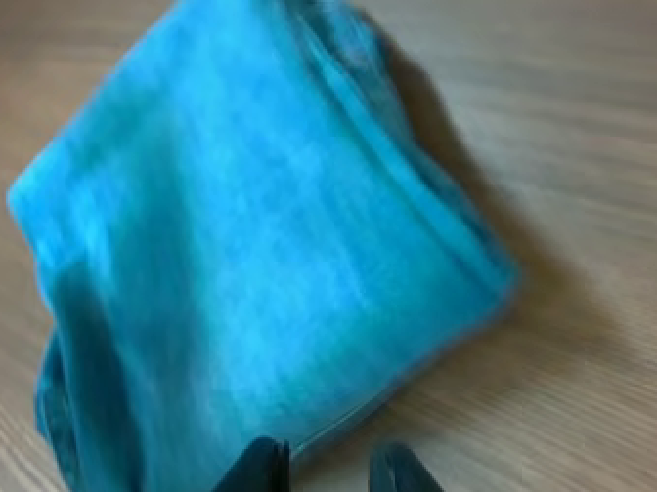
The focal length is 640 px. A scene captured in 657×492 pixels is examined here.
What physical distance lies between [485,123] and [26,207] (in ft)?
0.843

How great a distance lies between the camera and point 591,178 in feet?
0.848

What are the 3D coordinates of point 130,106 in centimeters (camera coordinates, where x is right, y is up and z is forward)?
(-10.3, 7.2, 32.7)

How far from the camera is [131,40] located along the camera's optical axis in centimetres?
44.2

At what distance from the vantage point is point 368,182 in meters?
0.242

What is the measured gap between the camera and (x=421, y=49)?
1.047ft

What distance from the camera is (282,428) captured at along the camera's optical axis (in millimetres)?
244

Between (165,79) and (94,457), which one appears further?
(165,79)

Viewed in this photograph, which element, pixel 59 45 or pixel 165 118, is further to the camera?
pixel 59 45

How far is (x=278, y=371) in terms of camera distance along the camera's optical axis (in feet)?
0.804

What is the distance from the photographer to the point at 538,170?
0.271 meters

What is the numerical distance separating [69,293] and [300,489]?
0.150m

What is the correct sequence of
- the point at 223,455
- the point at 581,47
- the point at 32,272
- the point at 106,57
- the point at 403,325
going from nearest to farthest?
the point at 403,325
the point at 223,455
the point at 581,47
the point at 32,272
the point at 106,57

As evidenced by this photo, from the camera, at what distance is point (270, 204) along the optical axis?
0.876 ft

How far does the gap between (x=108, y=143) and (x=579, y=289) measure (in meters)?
0.241

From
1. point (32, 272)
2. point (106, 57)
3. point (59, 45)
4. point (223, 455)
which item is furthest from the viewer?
point (59, 45)

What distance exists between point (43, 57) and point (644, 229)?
0.448 metres

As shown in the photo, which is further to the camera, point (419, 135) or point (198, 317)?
point (419, 135)

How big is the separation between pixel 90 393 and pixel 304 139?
15.2cm

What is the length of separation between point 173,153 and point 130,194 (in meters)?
0.032

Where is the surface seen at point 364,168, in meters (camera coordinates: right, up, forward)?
(0.014, 0.030, 0.244)

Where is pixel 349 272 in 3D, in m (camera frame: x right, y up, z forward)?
(0.008, -0.010, 0.237)

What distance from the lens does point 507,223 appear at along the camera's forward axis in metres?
0.271
